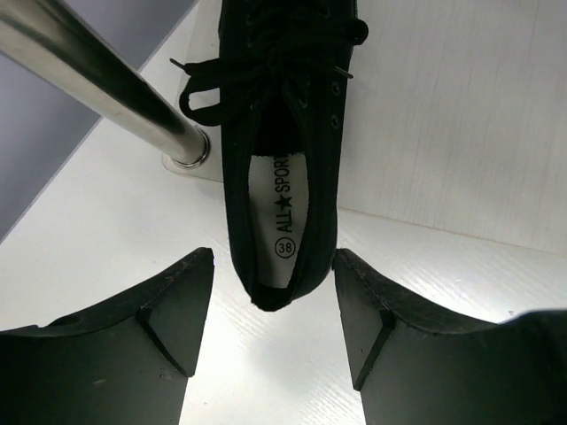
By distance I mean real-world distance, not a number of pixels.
* **direct distance point (89,252)–point (424,57):** 31.7 cm
* **lens-to-point (437,35) distance:** 23.6 cm
* **deeper object, point (424,57) vs point (89,252):** point (89,252)
* **point (82,145) distance from viewpoint:** 32.0 cm
* **point (155,247) depth estimate:** 30.7 cm
* **measured depth of point (215,343):** 29.5 cm
* **depth reading for point (182,192):** 30.9 cm
* **point (437,35) ↔ point (82,145) distance:** 31.1 cm
